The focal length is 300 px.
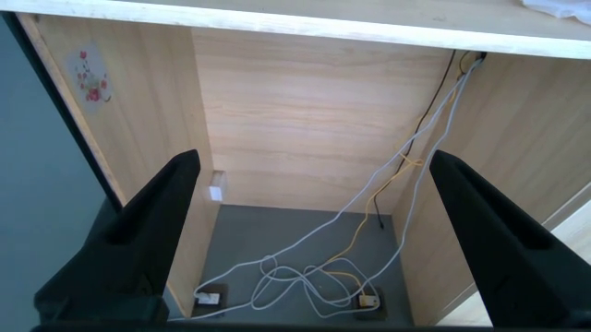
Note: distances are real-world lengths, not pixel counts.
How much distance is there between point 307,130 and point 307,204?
1.249 ft

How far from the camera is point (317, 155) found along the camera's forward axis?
108.4 centimetres

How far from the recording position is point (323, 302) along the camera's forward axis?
1074mm

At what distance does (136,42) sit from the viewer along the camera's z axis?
0.534m

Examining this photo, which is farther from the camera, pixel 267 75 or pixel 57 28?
pixel 267 75

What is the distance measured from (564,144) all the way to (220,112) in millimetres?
827

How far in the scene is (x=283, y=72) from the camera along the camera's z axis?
86.0 cm

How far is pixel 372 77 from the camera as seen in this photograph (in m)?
0.869

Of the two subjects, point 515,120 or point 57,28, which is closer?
point 57,28

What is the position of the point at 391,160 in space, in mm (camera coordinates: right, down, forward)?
(330, -58, 1087)

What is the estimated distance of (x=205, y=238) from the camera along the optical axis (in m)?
1.099

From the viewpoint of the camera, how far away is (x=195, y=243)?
0.986 meters

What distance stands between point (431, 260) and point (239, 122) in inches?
28.86

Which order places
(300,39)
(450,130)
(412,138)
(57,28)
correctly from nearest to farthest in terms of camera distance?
(57,28)
(300,39)
(450,130)
(412,138)

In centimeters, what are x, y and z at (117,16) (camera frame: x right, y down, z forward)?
(-17.7, -16.0, 30.6)

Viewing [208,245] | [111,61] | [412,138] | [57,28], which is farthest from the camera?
[208,245]

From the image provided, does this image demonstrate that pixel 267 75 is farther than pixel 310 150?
No

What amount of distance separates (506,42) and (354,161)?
797 millimetres

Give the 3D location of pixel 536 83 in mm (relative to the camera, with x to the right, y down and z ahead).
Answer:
(470, -185, 611)

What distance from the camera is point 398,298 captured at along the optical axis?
1.102 m

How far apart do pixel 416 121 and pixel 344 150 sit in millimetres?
246

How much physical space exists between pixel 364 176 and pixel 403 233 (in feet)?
0.852

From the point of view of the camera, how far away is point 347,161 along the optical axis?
3.624 ft
